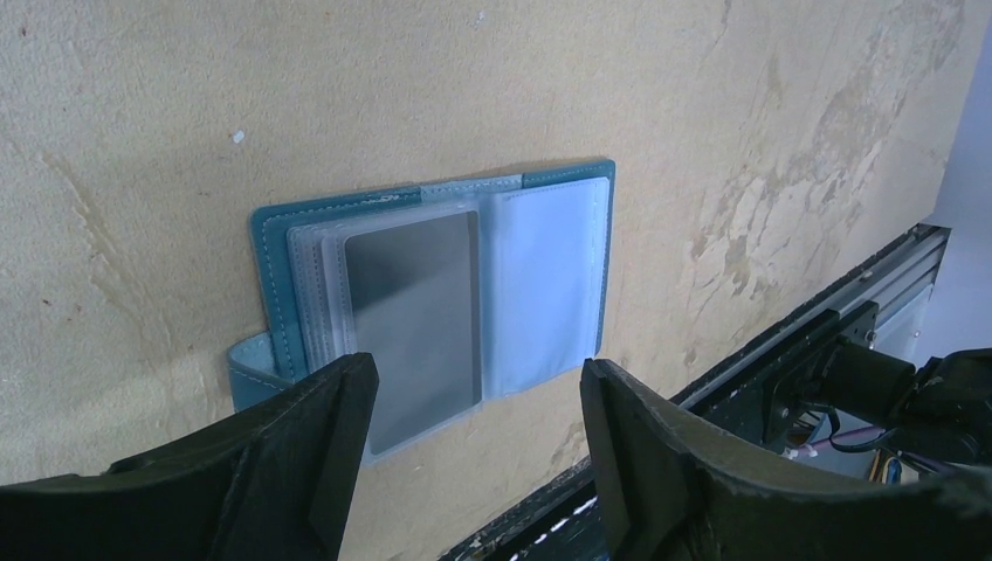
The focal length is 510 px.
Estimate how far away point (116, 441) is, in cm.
15.1
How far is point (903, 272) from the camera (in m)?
0.558
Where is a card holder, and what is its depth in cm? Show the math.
Position in the image: (442, 277)
Edge pixels: (410, 187), (442, 426)
Apparent size = √((442 − 410)² + (426 − 187)²) = 241 px
Physical size ≈ 9.6 cm
Distance from the camera = focal length × physical size ÷ apparent size = 510 × 9.6 ÷ 241 = 20.3 cm
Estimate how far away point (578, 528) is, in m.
0.319
